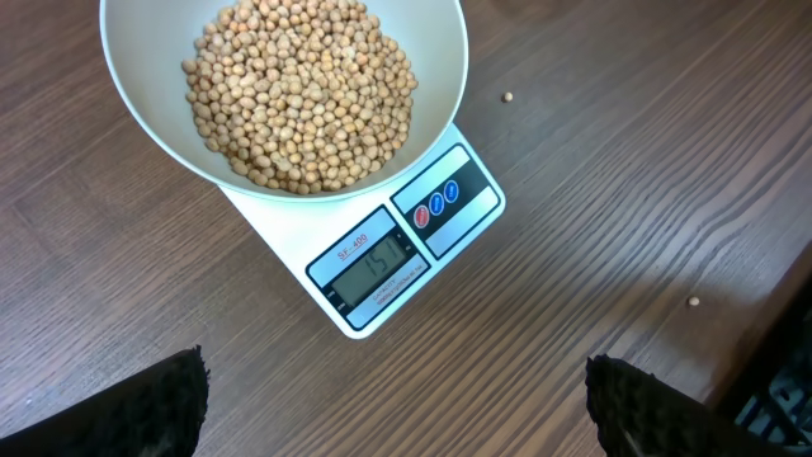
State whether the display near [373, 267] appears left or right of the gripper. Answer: left
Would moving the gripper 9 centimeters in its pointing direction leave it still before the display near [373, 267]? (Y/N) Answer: Y
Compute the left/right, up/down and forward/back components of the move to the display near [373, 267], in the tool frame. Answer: 2.2 centimeters to the left, then 7.1 centimeters down, then 16.4 centimeters forward
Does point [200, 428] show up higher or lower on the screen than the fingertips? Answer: lower
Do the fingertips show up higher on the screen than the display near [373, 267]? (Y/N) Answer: N
